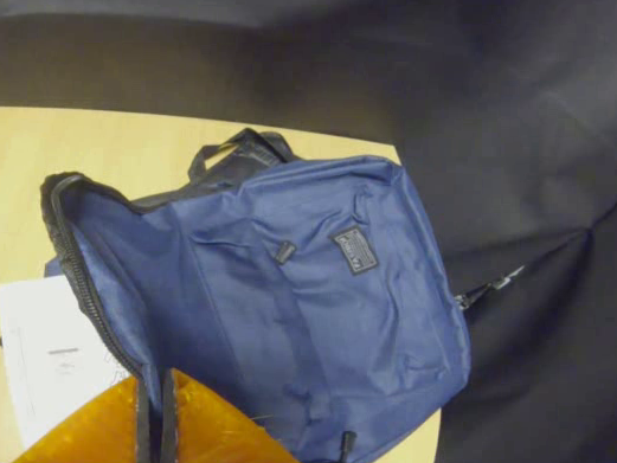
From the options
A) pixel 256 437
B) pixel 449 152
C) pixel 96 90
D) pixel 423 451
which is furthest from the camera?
pixel 449 152

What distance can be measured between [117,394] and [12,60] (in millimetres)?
526

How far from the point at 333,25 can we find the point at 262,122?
0.206 meters

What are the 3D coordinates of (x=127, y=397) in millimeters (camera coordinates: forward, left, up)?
(102, 52, -60)

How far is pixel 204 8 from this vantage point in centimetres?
35.2

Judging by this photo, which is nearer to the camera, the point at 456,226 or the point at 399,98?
the point at 399,98

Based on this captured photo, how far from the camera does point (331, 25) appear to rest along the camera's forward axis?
15.28 inches

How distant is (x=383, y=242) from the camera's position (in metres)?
0.366

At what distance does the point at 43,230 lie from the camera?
36.1 cm

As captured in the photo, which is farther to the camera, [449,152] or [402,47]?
[449,152]

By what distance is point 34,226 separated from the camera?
1.177 feet

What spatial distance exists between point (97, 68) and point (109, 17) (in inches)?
3.74

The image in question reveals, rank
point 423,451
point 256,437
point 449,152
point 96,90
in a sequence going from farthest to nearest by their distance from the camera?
point 449,152, point 96,90, point 423,451, point 256,437

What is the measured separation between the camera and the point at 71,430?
7.6 centimetres

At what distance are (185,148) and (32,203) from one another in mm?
217

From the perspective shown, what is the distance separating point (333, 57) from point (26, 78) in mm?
415

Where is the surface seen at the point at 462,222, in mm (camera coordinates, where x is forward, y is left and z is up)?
(684, -290, 20)

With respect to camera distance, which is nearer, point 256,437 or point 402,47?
point 256,437

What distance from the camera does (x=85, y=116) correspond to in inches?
18.73

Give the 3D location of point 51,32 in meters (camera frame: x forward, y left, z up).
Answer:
(0.339, 0.278, 0.285)

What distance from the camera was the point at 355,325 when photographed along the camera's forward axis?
32.5 centimetres

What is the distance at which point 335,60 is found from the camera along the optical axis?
0.437 m

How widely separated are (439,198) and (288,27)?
0.400 metres
